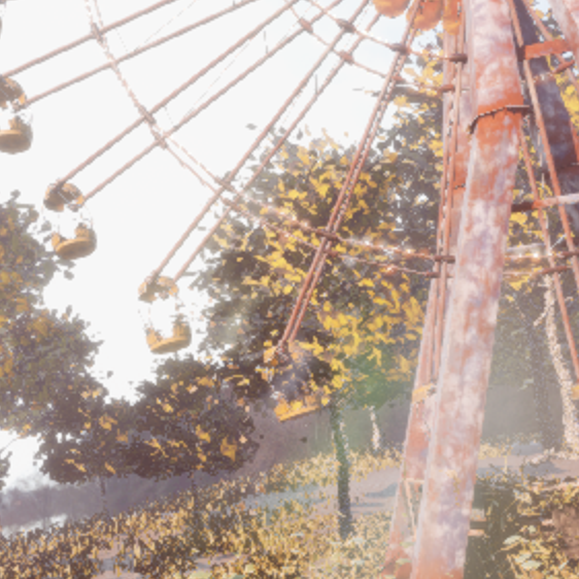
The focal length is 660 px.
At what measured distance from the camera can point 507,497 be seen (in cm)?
2063

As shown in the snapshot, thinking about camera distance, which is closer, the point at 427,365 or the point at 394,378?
the point at 427,365

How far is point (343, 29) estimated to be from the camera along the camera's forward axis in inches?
1043

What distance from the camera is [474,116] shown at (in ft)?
76.3

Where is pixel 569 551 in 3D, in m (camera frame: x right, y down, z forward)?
(8.53, 8.11, 20.00)

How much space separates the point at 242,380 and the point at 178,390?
538 cm

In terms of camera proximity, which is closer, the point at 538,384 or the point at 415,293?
the point at 415,293

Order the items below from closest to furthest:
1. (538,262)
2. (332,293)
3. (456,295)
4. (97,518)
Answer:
(456,295) → (332,293) → (538,262) → (97,518)

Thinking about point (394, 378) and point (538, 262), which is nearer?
point (394, 378)

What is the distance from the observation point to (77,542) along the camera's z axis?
43343 mm

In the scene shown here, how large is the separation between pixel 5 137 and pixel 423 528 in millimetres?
21792

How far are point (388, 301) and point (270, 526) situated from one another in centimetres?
1667

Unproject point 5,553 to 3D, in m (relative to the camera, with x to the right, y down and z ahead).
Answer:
(-21.59, 20.10, 47.31)

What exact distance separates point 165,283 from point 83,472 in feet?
97.3

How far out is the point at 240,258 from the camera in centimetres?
3508

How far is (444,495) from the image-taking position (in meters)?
18.3

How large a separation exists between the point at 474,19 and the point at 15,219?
38357 mm

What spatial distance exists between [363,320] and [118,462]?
27.9m

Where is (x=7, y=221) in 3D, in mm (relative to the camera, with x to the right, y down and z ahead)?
(-22698, -5175, 52314)

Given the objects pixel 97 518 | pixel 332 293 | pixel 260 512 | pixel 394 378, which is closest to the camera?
pixel 394 378

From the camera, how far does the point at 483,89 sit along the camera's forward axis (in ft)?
75.1

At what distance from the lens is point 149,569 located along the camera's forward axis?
33731 millimetres

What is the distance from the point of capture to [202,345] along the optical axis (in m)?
77.5
